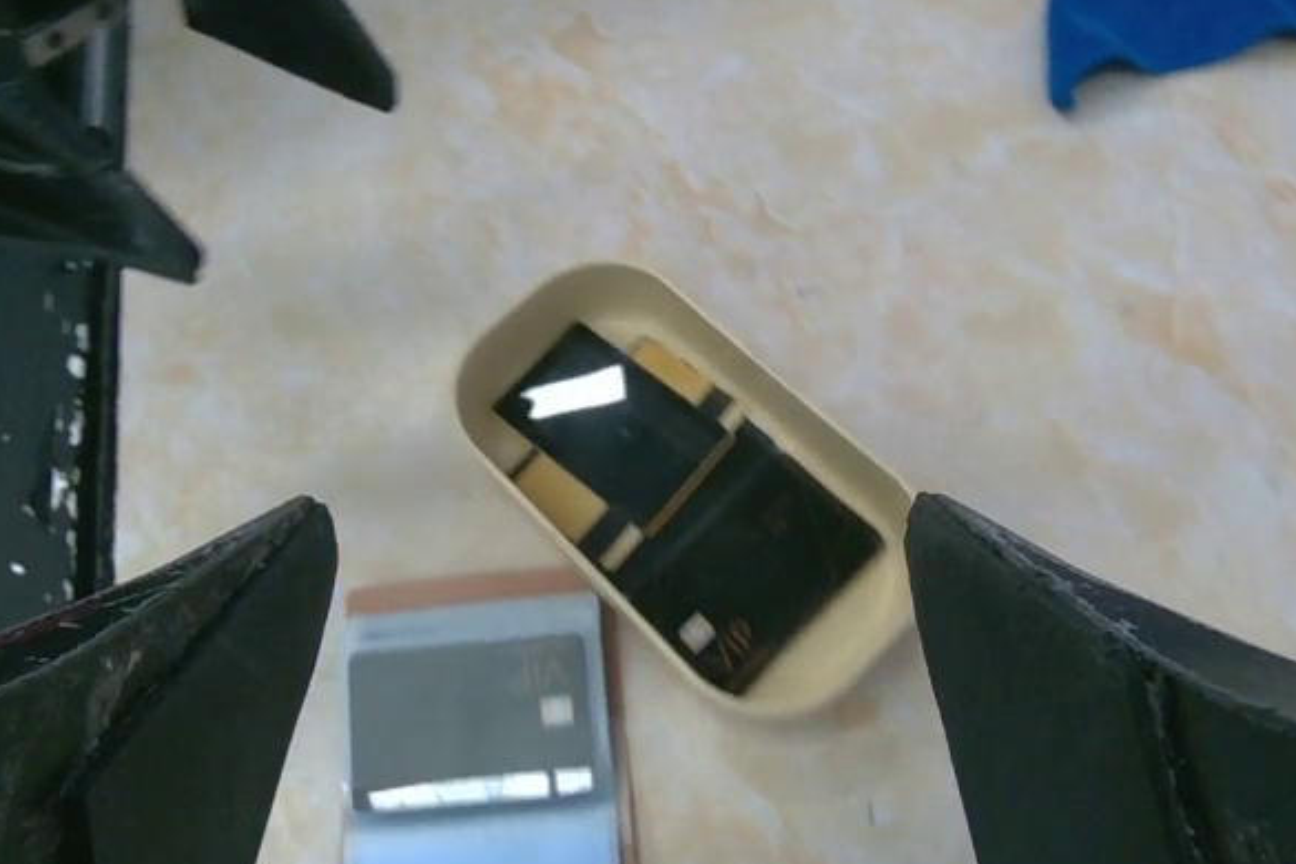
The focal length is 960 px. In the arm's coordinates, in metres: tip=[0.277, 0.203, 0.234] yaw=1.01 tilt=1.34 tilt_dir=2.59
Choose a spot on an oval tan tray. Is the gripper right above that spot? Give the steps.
Oval tan tray: pixel (608, 295)
Spot straight below the gripper: (669, 722)
Offset right in the image ≈ -0.022 m
Offset up in the image ≈ 0.165 m
Image right, in the arm's axes = (cos(yaw), sin(yaw)) = (cos(1.01), sin(1.01)) = (0.532, 0.847)
Image up, in the arm's axes = (-sin(yaw), cos(yaw)) = (-0.847, 0.532)
Move = offset right × image right + offset up × image up = -0.022 × (0.532, 0.847) + 0.165 × (-0.847, 0.532) = (-0.151, 0.069) m
New position = tip + move = (0.277, 0.203) + (-0.151, 0.069) = (0.126, 0.272) m
Distance to move = √((-0.151)² + 0.069²) = 0.166 m
Lined up (within 0.02 m)? 0.166 ≥ 0.02, so no
